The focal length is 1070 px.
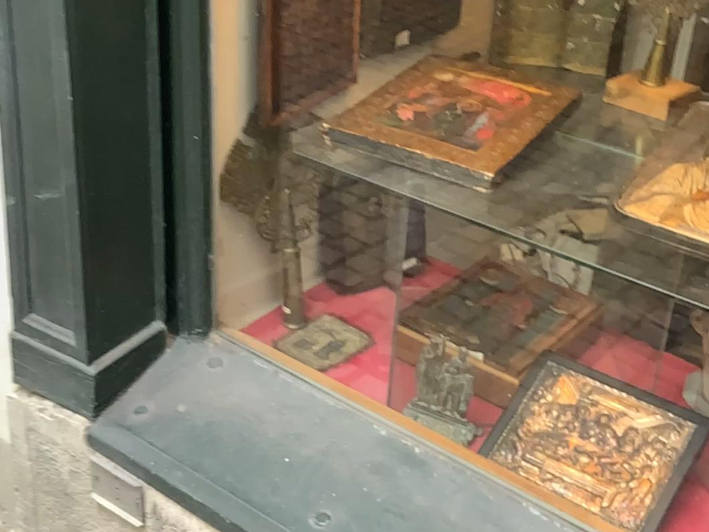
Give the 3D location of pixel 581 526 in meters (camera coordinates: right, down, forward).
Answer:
(0.30, 0.34, 1.42)

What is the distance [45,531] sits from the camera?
6.27ft

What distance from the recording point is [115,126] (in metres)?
1.50

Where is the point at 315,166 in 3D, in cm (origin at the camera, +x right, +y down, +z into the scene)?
(-7, -17, 183)

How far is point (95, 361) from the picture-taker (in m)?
1.65

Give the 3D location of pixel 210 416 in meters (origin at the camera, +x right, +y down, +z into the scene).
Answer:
(-0.22, 0.23, 1.64)

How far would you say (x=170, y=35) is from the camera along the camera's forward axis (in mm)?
1515

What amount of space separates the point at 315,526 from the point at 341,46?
0.77 meters

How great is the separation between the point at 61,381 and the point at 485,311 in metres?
0.72

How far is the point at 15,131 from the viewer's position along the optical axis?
1590 millimetres

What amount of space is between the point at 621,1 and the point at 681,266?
13.2 inches

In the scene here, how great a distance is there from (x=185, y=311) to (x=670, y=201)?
799 millimetres

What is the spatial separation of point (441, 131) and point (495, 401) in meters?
0.43

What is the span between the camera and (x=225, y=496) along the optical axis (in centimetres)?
154

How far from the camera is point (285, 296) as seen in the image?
1.91 metres

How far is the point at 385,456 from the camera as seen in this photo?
1553mm

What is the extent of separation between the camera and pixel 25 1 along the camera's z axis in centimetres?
147
